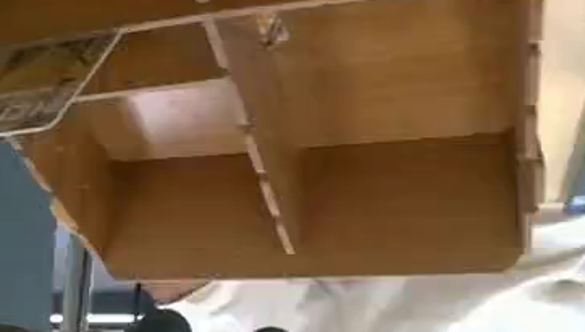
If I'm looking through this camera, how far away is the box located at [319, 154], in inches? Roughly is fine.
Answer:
Looks like 13 in.
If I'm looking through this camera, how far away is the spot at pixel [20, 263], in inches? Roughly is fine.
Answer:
Looks like 46 in.
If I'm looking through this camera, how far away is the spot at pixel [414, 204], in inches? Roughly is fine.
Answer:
Looks like 12 in.
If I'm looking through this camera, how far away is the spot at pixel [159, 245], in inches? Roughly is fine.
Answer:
Looks like 13 in.
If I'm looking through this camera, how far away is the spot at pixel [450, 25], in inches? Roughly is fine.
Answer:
Looks like 10 in.
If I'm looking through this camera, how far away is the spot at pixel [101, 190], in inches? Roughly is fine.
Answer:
Looks like 13 in.
